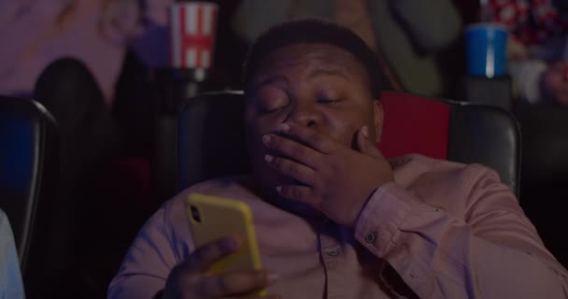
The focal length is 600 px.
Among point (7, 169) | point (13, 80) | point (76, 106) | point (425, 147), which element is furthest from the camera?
point (13, 80)

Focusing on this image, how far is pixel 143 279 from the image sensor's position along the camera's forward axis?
91 cm

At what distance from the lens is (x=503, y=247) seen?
2.72 feet

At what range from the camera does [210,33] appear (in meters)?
2.12

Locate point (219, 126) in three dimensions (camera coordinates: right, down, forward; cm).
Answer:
(-13, -5, 123)

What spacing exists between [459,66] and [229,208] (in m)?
1.90

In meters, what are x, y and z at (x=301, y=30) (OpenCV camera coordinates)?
(0.03, -0.22, 1.12)

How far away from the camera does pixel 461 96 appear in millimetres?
1926

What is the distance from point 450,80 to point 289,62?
140cm

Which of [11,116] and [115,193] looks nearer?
[11,116]

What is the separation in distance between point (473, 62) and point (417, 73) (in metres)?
0.21

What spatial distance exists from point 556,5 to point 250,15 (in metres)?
1.09

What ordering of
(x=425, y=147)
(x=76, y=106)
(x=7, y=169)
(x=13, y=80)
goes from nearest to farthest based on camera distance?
(x=7, y=169) < (x=425, y=147) < (x=76, y=106) < (x=13, y=80)

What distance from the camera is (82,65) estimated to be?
194 cm

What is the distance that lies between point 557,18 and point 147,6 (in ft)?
4.98

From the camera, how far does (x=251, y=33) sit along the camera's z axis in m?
2.13

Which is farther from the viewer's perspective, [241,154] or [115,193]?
[115,193]

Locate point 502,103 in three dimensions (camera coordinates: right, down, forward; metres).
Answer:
(0.68, -0.14, 1.86)

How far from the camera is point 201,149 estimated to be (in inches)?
47.9

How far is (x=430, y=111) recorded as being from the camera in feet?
4.07

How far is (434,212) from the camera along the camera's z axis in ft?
2.72

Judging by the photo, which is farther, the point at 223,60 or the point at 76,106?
the point at 223,60

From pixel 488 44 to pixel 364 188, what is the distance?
1.36 m
